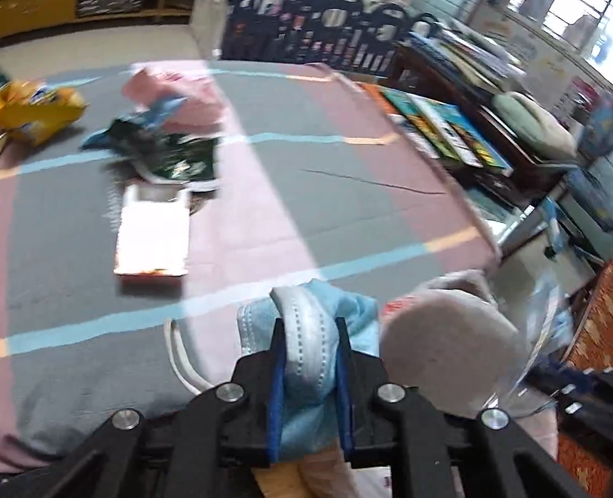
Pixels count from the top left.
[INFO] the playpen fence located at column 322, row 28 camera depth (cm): 149
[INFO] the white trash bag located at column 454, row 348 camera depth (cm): 38
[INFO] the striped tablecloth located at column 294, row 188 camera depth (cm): 38
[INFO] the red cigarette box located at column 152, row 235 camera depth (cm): 24
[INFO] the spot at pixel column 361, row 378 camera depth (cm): 9
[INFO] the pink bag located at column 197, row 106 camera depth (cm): 36
